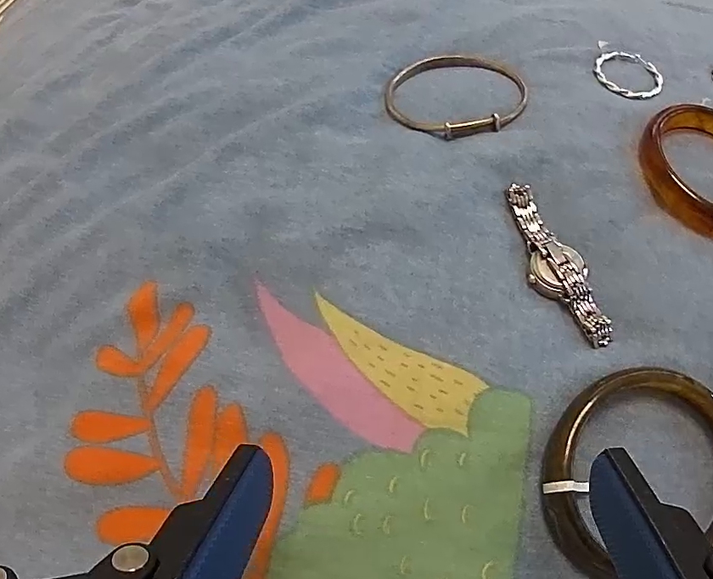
Seen from the camera, the spot at (418, 313) lies at a depth of 18.4 centimeters.
Seen from the camera, the spot at (502, 112) lies at a depth of 23.2 centimeters.
Seen from the camera, the spot at (499, 404) lies at a depth of 16.4 centimeters.
Seen from the camera, the spot at (509, 481) lies at a depth of 15.1 centimeters.
Seen from the camera, the spot at (309, 377) lies at a depth of 17.7 centimeters.
